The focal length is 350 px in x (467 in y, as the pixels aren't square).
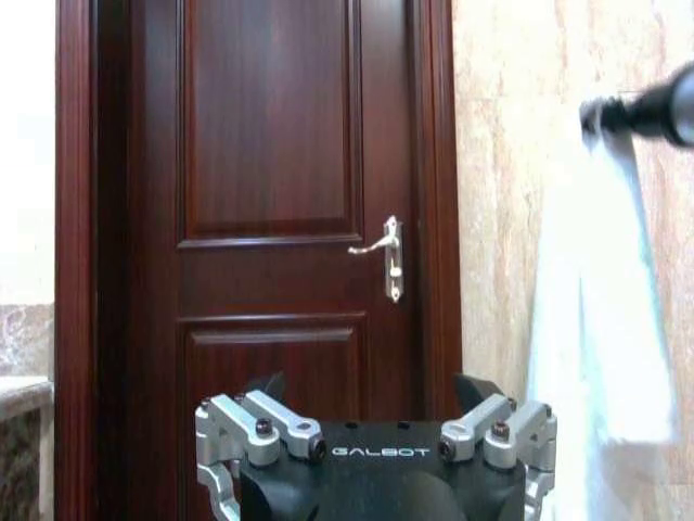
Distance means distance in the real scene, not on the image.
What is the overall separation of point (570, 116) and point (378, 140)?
0.402 metres

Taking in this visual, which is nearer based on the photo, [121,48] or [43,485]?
[43,485]

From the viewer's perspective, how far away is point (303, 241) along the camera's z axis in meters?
0.835

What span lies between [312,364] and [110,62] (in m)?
0.684

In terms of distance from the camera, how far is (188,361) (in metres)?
0.831

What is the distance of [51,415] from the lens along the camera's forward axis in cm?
72.2

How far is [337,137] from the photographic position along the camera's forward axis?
2.759 ft

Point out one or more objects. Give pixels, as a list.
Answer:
- hanging towel (596,359)

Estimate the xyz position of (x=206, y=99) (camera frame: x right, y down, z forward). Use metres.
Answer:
(-0.345, -0.300, 0.851)

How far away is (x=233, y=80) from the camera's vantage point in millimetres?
852

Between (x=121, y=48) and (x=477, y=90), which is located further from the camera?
(x=121, y=48)

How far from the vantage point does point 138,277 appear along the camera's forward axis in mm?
837

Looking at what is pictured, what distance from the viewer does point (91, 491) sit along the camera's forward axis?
2.377ft

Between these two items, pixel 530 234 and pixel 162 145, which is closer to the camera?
pixel 530 234

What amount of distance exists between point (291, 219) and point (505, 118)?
49.7cm

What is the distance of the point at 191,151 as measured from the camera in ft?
2.780

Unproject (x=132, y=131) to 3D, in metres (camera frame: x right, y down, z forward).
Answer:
(-0.519, -0.240, 0.845)

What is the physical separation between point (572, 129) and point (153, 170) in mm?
934
